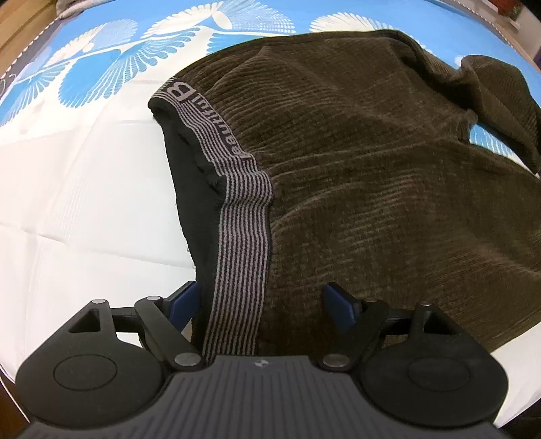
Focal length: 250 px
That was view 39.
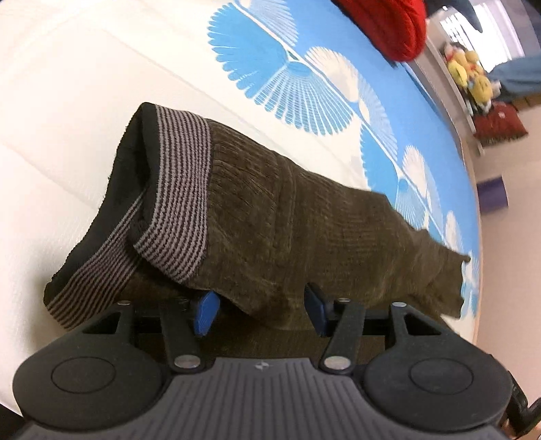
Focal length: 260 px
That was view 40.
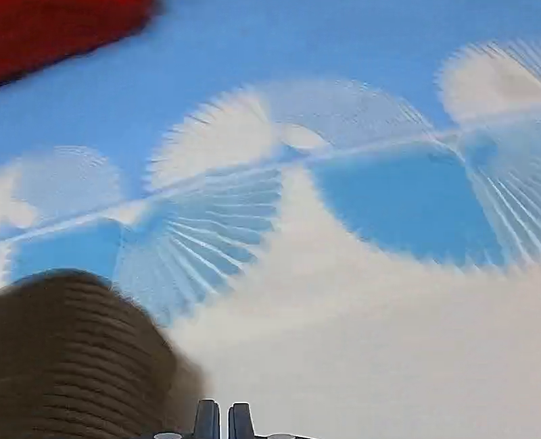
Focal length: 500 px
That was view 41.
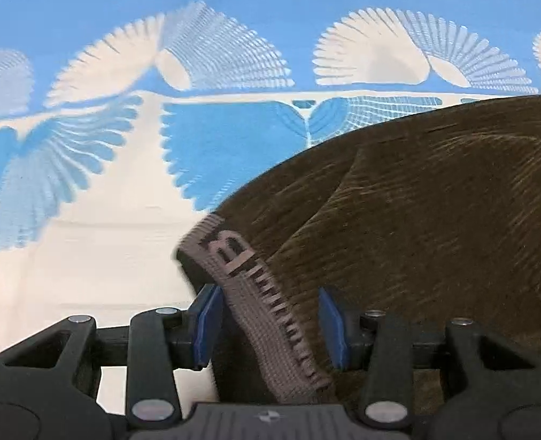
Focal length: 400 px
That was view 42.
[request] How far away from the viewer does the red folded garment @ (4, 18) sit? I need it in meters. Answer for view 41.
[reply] 0.697 metres
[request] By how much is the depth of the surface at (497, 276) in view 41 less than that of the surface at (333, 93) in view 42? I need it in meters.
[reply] 0.057 metres
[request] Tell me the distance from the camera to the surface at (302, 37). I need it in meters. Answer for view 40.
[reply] 0.375 metres
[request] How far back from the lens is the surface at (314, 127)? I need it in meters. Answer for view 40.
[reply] 0.337 metres
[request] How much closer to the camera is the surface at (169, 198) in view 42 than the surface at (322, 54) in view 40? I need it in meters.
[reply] 0.077 metres
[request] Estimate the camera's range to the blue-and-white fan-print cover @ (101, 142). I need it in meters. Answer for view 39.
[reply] 0.240 metres
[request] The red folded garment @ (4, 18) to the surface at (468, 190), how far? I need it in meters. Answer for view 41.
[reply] 0.724 metres
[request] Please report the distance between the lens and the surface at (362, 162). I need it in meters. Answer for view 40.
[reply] 0.396 metres
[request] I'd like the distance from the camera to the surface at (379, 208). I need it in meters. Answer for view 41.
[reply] 0.392 metres
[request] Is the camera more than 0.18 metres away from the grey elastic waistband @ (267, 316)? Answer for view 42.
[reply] yes
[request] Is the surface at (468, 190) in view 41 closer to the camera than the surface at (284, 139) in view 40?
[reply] no
